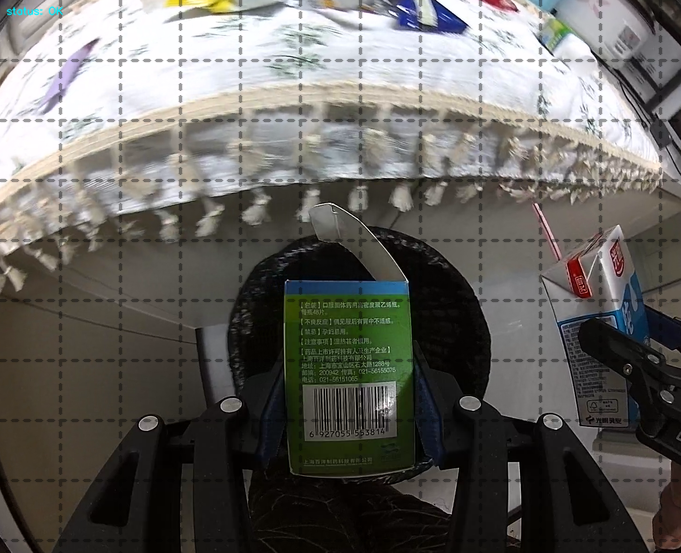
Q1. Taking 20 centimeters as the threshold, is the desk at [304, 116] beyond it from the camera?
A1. No

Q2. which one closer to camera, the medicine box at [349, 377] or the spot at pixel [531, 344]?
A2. The medicine box at [349, 377]

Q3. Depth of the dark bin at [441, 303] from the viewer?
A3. 35 centimeters

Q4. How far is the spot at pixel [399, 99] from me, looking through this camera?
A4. 11 centimeters

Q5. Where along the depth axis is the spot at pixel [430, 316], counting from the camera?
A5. 38 centimeters

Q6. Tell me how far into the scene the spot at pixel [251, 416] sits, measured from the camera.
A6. 7 centimeters

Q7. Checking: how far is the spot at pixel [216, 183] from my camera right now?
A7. 13 centimeters

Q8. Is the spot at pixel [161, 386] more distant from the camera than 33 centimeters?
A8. Yes

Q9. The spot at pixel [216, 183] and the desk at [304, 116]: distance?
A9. 6 centimeters

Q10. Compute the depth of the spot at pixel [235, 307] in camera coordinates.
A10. 27 centimeters

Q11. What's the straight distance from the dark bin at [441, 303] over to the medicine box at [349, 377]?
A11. 29 centimeters

